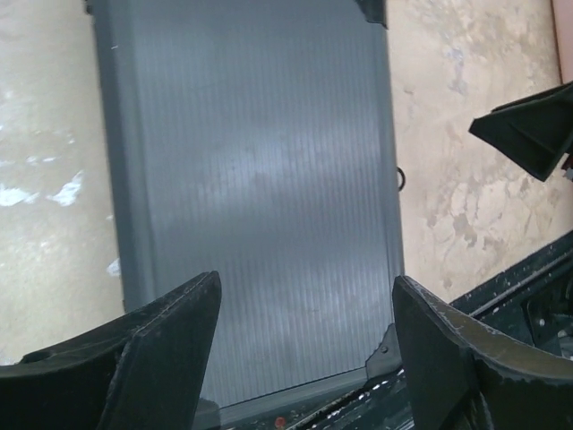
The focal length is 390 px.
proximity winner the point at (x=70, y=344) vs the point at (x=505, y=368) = point at (x=505, y=368)
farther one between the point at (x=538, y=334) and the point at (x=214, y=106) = point at (x=538, y=334)
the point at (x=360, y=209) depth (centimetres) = 29.3
